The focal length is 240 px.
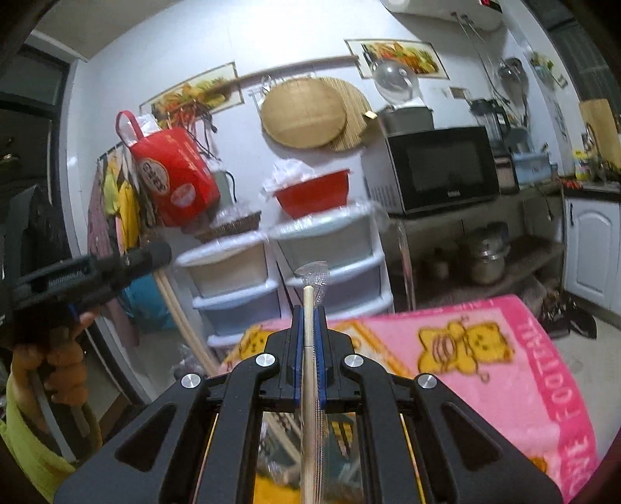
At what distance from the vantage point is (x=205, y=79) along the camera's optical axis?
2.949ft

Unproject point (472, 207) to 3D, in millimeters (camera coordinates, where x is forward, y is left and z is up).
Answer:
(673, -572, 164)

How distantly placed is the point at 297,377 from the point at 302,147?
3.357 ft

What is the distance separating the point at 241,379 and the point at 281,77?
124.8 cm

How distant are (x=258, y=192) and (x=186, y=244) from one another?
0.43 metres

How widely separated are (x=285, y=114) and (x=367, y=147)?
393 millimetres

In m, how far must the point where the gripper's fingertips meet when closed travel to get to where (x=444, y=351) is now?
0.43

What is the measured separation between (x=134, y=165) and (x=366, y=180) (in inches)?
47.18

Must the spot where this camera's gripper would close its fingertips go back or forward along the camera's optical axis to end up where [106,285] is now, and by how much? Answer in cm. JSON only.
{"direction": "forward", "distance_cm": 2.3}

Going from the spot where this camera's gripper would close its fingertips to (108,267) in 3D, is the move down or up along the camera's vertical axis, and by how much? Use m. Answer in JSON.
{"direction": "up", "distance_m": 0.028}

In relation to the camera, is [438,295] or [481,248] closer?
[481,248]

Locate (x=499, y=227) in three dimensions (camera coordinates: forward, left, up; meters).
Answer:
(0.830, -0.878, 0.126)

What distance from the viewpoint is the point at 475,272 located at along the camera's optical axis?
80.8 centimetres

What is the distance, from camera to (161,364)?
1140 millimetres

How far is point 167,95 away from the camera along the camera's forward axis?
0.90m

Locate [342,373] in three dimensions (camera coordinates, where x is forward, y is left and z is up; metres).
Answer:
(0.076, -0.012, -0.041)

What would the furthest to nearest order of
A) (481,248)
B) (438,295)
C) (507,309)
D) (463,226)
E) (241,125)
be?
(463,226), (241,125), (438,295), (481,248), (507,309)

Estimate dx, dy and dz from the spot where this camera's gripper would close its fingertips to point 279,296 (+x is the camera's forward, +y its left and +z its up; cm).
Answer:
(71.5, 10.3, -11.2)

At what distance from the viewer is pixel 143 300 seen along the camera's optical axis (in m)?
0.85

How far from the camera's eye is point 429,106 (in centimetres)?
97.8

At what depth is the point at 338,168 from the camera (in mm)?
1026

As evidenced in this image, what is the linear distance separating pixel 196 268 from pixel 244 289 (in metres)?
0.19

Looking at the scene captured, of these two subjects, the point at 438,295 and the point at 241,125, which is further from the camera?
the point at 241,125

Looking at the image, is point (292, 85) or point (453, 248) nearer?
point (292, 85)

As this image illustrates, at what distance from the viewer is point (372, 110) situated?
956 mm

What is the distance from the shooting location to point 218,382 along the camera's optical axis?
7.1cm

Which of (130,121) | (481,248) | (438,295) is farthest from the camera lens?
(438,295)
